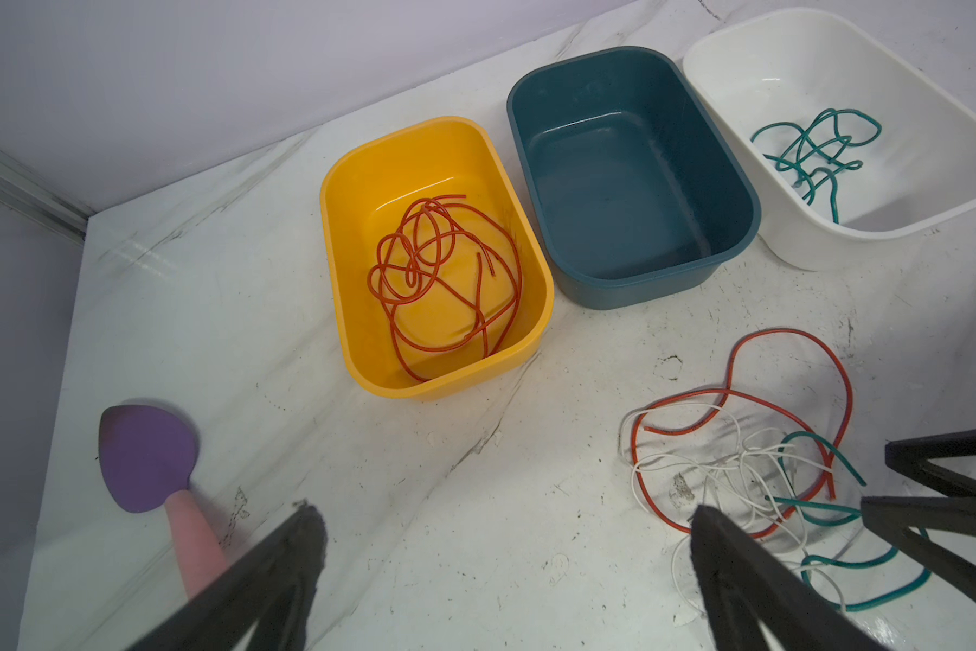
Q1. To center the blue tray located at (619, 168) on the gripper's axis, what sideways and vertical motion is required?
A1. right by 11.8 cm, up by 4.8 cm

Q2. From the camera, how far is the white tray located at (929, 186)?
A2. around 31.3 cm

Q3. Left/right offset of the white tray located at (929, 186) with respect to the end effector?
A3. right by 36.2 cm

Q4. Gripper needs to go left or right to reach the yellow tray located at (348, 254)?
A4. left

Q5. In the approach direction, what's the distance between the fingertips and the purple spatula located at (146, 457)?
A5. around 17.6 cm

Q6. State the lateral offset of the purple spatula located at (146, 457) with respect to the gripper tips.
A6. left by 31.4 cm

Q7. Ignoring left-right and up-down, how far ahead of the fingers along the approach axis is the blue tray located at (619, 168)?
A7. around 34.6 cm

